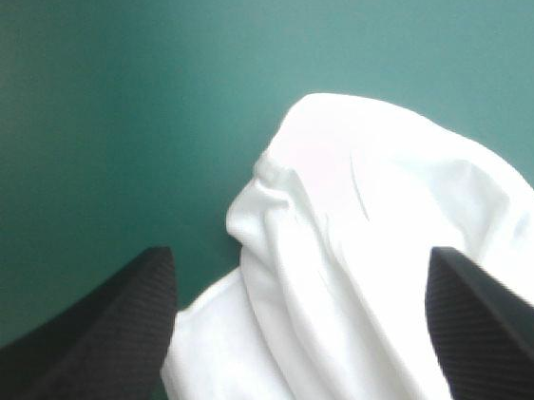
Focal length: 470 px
- Lateral shift needed to align the end effector with the T-shirt near (380, 238)? Roughly is fine.
- I need to move sideways to line up with the T-shirt near (380, 238), and the move is 35 mm right.
- Quick check: fingertips to the T-shirt near (380, 238), along the approach axis, how far? Roughly is fine.
- Ignoring sideways offset, the T-shirt near (380, 238) is ahead of the fingertips along the gripper's axis by 81 mm.
